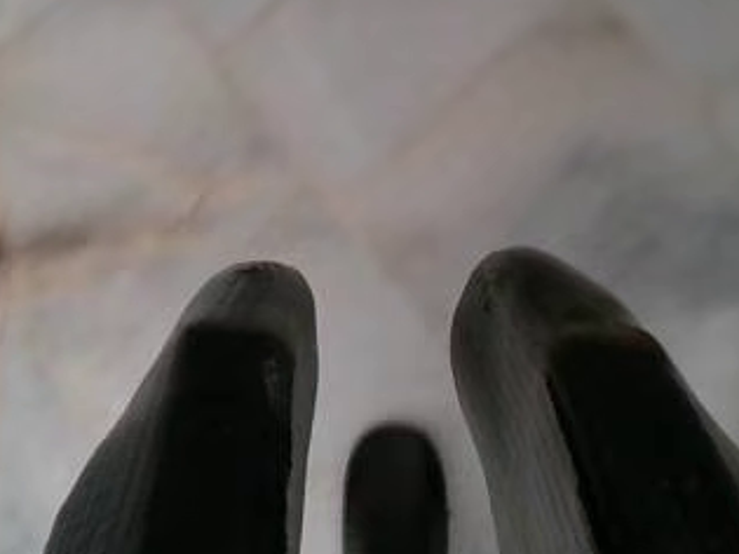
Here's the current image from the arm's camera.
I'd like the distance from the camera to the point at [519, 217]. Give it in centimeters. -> 68.2 cm
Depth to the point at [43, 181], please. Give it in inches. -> 27.7 in
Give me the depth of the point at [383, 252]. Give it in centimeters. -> 68.3 cm
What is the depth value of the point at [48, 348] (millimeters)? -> 689 mm
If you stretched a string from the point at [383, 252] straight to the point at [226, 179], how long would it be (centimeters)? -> 12.7 cm
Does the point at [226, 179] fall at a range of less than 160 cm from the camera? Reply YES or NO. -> YES
